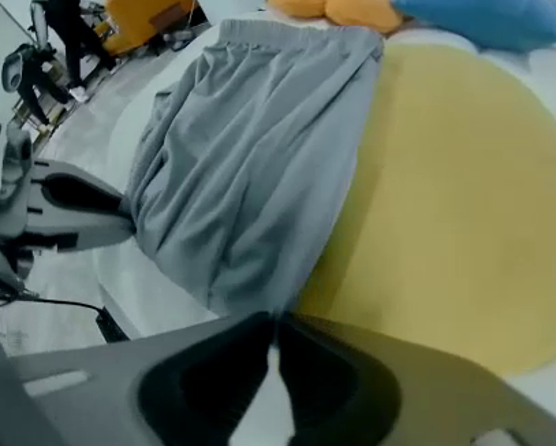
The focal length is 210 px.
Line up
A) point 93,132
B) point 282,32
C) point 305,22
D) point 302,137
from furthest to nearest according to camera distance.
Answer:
point 93,132
point 305,22
point 282,32
point 302,137

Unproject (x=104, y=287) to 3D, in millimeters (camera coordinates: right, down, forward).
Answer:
(-216, 84, 208)

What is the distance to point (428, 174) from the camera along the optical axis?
10.9 cm

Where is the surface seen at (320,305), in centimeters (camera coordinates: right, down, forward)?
(2.6, 5.1, 12.1)

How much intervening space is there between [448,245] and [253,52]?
22.5 cm

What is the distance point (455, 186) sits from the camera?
0.330 ft

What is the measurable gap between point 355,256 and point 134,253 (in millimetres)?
216

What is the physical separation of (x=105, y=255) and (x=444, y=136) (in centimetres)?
35.4

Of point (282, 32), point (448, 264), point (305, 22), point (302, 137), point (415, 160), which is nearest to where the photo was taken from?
point (448, 264)

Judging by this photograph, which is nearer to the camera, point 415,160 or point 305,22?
point 415,160

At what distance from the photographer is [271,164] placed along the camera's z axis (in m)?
0.14

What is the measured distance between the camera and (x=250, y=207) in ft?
0.46

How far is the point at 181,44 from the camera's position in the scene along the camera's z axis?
1013mm

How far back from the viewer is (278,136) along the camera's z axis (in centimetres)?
13.9

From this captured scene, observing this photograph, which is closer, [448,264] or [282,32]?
[448,264]

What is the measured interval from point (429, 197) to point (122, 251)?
11.39 inches

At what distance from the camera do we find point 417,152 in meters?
0.12

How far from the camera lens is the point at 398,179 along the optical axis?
0.375ft

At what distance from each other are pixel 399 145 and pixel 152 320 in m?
0.26

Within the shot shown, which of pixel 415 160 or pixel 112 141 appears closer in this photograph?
pixel 415 160

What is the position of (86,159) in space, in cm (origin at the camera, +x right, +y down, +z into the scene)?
(-101.2, -32.7, 82.8)

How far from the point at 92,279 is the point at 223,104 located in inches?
26.83

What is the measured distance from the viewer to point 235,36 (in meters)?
0.17
